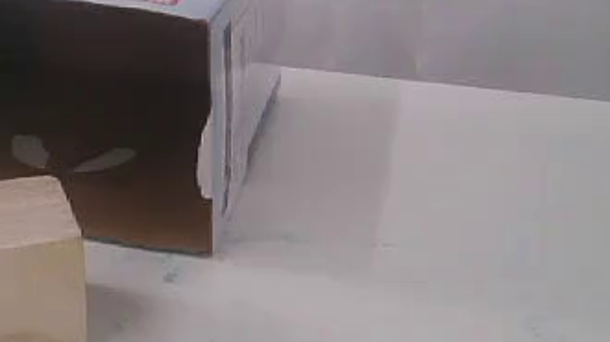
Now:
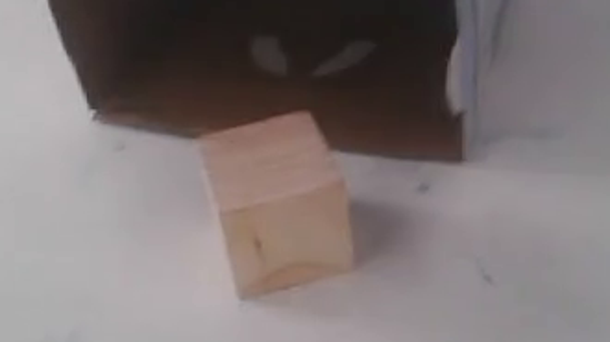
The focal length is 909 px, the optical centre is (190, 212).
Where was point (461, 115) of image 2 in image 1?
[211, 202]
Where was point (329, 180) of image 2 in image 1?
[67, 235]
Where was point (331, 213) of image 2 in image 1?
[65, 274]
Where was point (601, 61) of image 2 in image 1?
[349, 185]
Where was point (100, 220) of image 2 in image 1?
out of view
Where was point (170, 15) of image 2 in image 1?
out of view
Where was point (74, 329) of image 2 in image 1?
out of view
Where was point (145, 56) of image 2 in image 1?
out of view
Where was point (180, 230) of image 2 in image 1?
out of view
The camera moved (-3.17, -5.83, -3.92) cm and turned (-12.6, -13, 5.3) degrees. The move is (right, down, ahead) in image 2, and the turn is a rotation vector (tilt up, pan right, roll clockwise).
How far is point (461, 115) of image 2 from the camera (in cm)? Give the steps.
Same point in image 1: (211, 202)
Lens distortion: small
With the camera's turn undone = (211, 202) rotated by (12.6, 13, -5.3) degrees = (415, -18)
Shift in y = -18 - 115 = -133 px
Pixels from centre = -18 - 212 = -230 px
Depth = (focal length * move down - pixels from centre * move ahead) / shift = (909 * (-5.83) - (-230) * (-3.92)) / (-133) = (-5299.47 - 901.6) / (-133) = -6201.07 / (-133) = 46.6 cm
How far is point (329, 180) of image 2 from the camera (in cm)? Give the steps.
Same point in image 1: (67, 235)
Lens distortion: small
With the camera's turn undone = (67, 235) rotated by (12.6, 13, -5.3) degrees = (268, 34)
Shift in y = 34 - 180 = -146 px
Pixels from centre = 34 - 212 = -178 px
Depth = (focal length * move down - pixels from centre * move ahead) / shift = (909 * (-5.83) - (-178) * (-3.92)) / (-146) = (-5299.47 - 697.76) / (-146) = -5997.23 / (-146) = 41.1 cm
